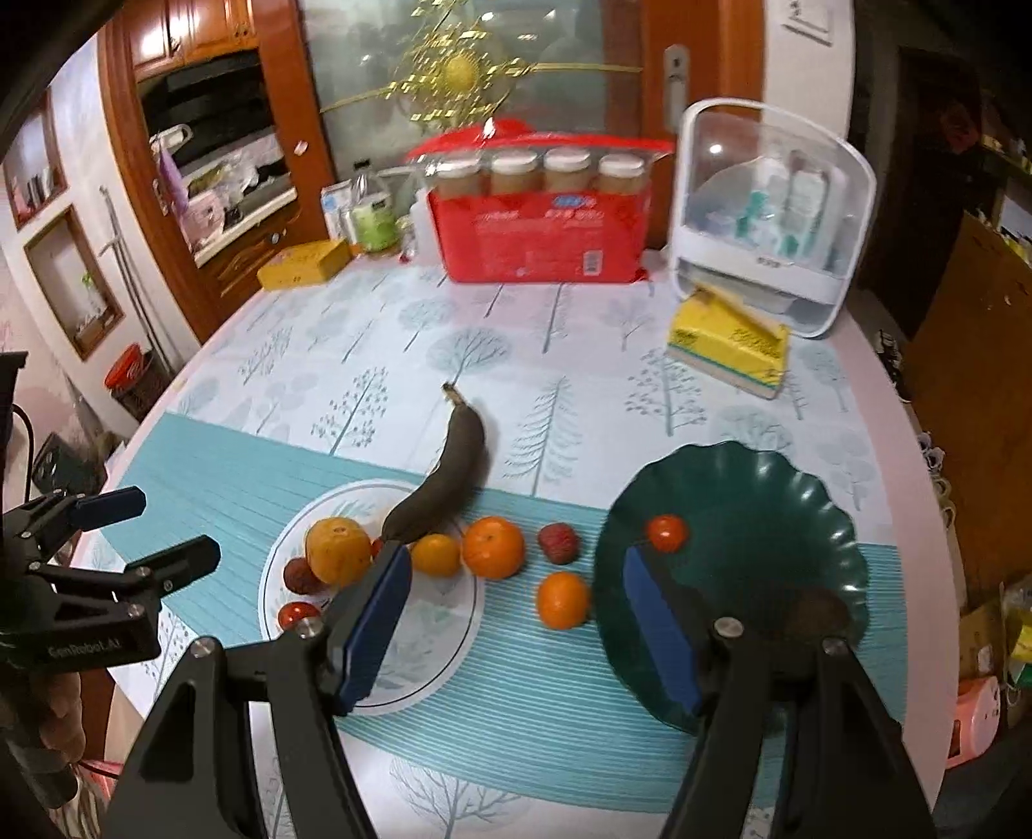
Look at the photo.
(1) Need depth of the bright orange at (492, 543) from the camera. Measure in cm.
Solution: Depth: 26 cm.
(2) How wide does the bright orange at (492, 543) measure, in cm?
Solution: 4 cm or so.
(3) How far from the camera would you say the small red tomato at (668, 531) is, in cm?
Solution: I'd estimate 26 cm.
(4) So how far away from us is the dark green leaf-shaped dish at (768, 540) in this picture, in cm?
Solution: Depth: 27 cm.
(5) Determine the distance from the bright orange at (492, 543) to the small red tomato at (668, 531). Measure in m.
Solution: Around 0.12 m, point to point.
